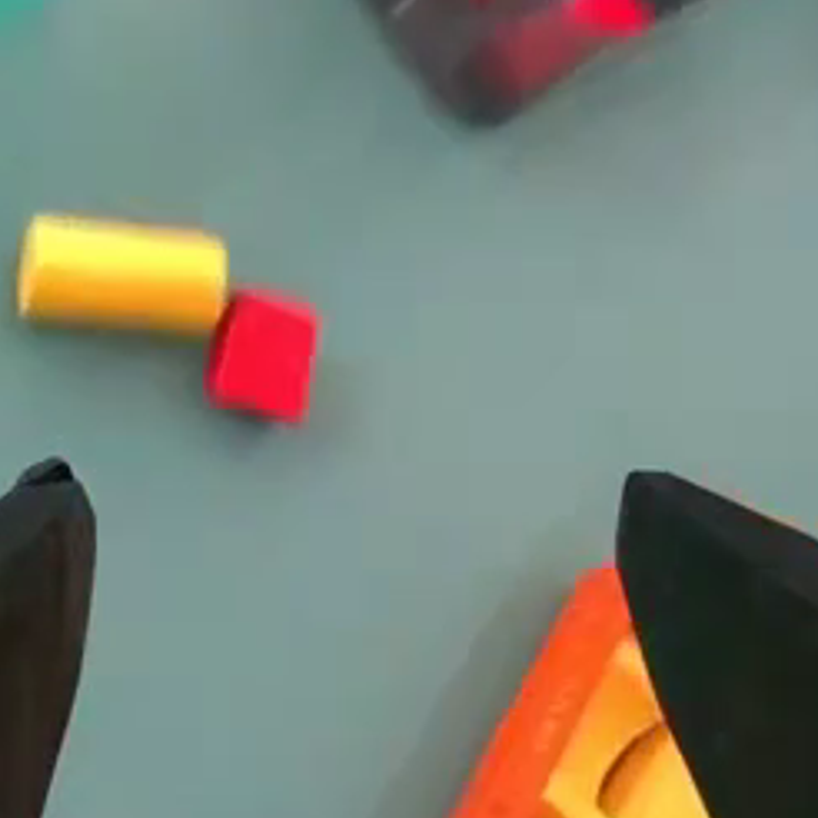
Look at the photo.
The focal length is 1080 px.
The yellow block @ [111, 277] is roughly 3.2 centimeters across.
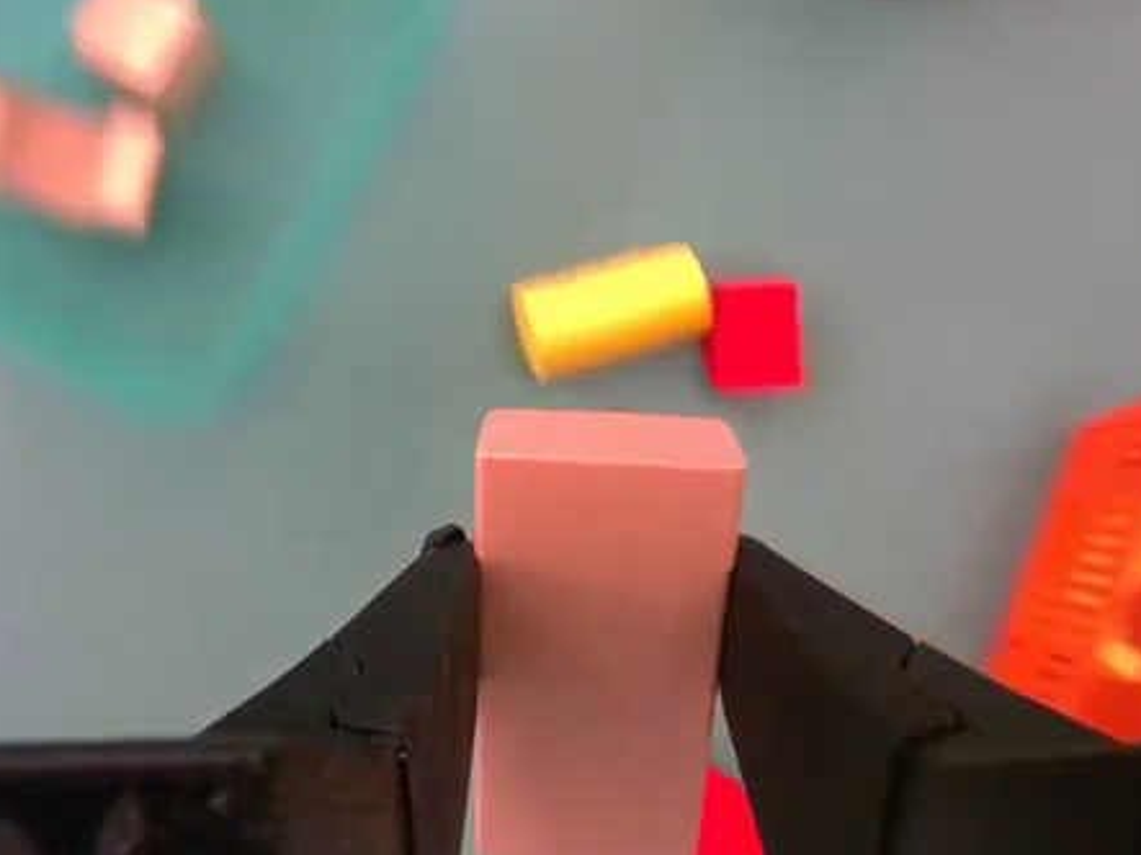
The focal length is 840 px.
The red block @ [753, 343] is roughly 3.3 centimeters across.
